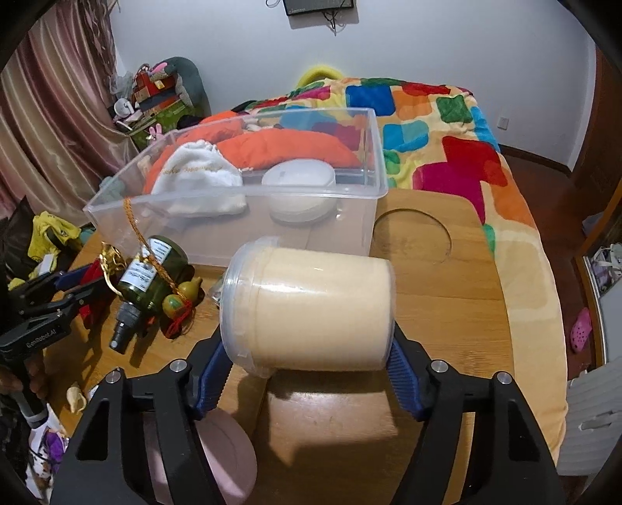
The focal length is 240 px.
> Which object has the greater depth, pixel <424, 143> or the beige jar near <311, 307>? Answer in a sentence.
Seen from the camera, of pixel <424, 143> and the beige jar near <311, 307> the further one is pixel <424, 143>.
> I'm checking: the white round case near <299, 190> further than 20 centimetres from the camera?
no
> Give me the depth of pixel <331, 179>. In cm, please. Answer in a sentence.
From the viewpoint of this photo, pixel <331, 179> is 18.6 centimetres away.
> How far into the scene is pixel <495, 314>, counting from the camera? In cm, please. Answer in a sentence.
Pixel <495, 314> sits 12.8 centimetres from the camera.
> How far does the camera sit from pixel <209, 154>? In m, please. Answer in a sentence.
In camera coordinates, pixel <209, 154> has a depth of 0.205 metres.
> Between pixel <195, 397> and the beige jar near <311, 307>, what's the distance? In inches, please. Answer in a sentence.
The actual distance between pixel <195, 397> and the beige jar near <311, 307> is close to 2.1 inches.
